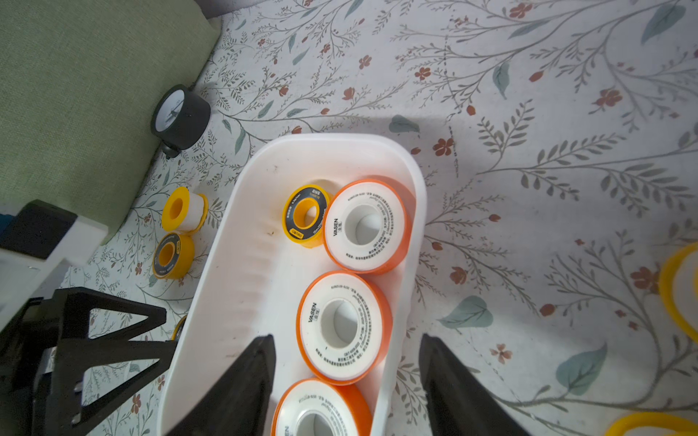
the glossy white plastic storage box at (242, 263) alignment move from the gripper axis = Left: 10 centimetres, down: 5 centimetres
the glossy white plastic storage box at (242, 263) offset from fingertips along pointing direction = 12 centimetres
